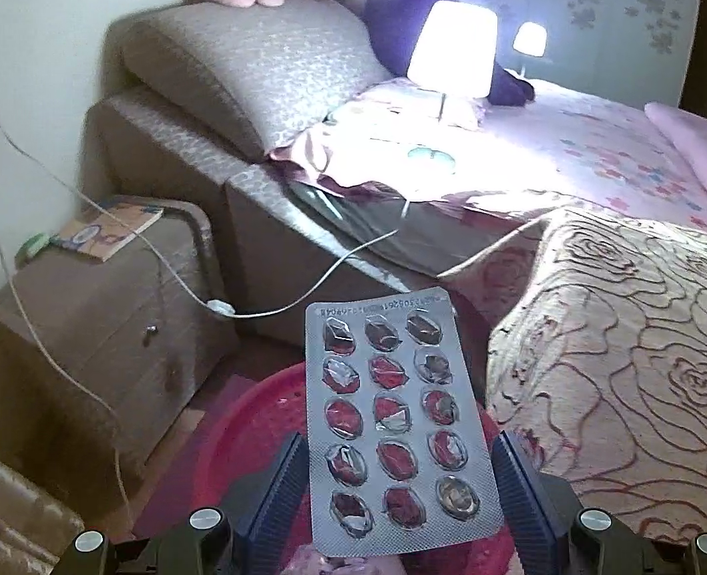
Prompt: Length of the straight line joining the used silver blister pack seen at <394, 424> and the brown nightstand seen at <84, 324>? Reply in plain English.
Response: The brown nightstand seen at <84, 324> lies at a distance from the used silver blister pack seen at <394, 424> of about 67.6 cm.

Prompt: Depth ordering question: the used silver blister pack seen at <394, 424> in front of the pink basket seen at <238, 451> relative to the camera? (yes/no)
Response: Yes.

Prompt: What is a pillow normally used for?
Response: It is used to support the head while resting or sleeping.

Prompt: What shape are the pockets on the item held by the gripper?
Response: The pockets are oval.

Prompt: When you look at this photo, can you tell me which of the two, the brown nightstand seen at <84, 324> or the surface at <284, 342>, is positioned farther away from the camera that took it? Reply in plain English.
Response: Of the brown nightstand seen at <84, 324> and the surface at <284, 342>, the one farther from the camera is the surface at <284, 342>.

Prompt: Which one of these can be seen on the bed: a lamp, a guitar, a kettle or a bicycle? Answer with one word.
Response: Lamp

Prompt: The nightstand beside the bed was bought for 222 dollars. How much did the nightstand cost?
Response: 222 dollars

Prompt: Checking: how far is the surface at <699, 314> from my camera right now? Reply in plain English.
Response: The camera's distance to the surface at <699, 314> comes out to 25.7 cm.

